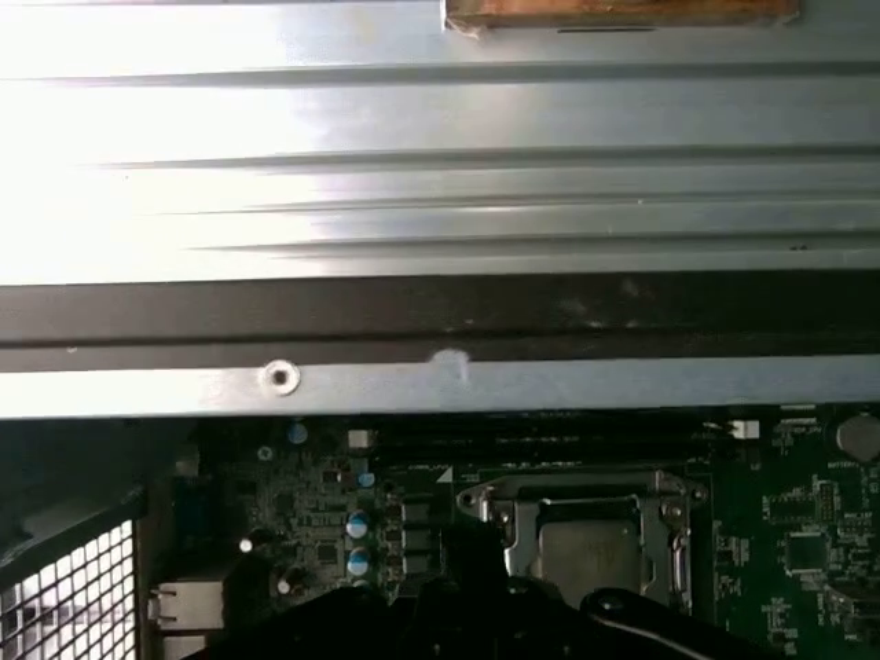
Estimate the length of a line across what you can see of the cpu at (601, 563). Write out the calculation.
True span ≈ 4.3 cm
Endpoints: (532, 563), (640, 563)
Span in pixels = 640 − 532 = 108 px
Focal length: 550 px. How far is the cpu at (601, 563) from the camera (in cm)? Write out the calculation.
Depth = focal length × true span / span in pixels = 550 × 4.3 / 108 = 21.9 cm
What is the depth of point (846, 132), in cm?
25.0
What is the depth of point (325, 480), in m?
0.221
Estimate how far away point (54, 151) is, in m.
0.245
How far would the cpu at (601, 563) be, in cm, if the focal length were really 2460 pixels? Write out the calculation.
Depth = focal length × true span / span in pixels = 2460 × 4.3 / 108 = 97.9 cm
